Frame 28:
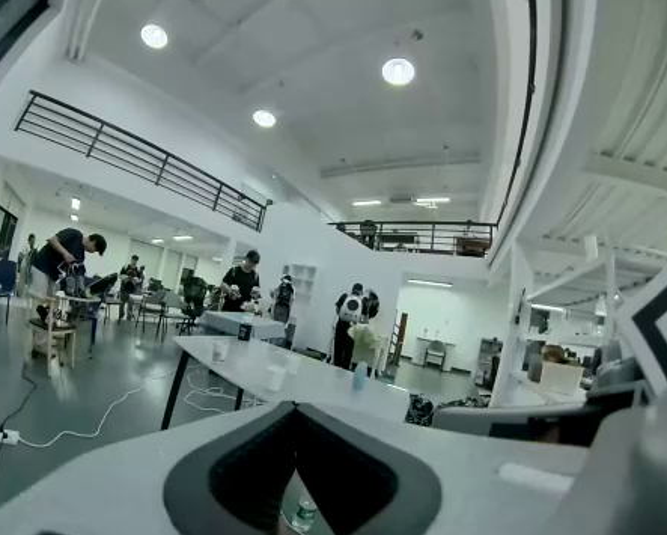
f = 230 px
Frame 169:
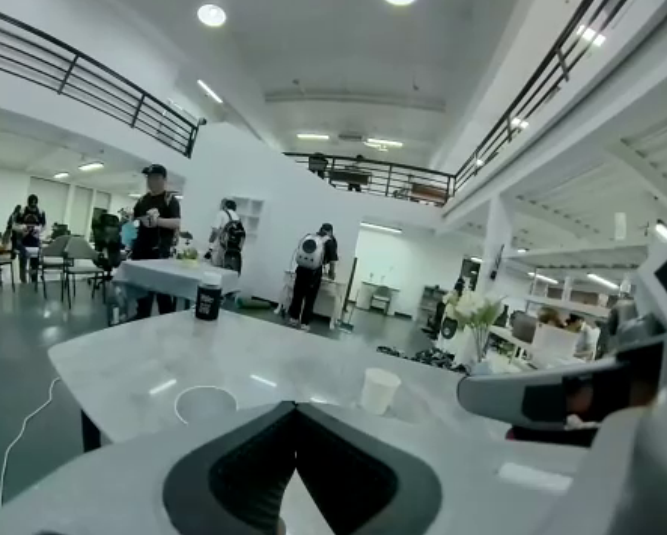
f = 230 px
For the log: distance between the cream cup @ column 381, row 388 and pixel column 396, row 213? Approximately 536 centimeters.
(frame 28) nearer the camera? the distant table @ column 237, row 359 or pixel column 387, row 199 The distant table @ column 237, row 359 is closer.
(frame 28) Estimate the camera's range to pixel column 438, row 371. I'd estimate 517 centimeters.
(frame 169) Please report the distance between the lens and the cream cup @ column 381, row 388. 40 centimeters from the camera.
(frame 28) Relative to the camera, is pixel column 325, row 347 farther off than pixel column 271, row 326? Yes.
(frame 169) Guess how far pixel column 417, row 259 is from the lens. Roughly 599 centimeters.
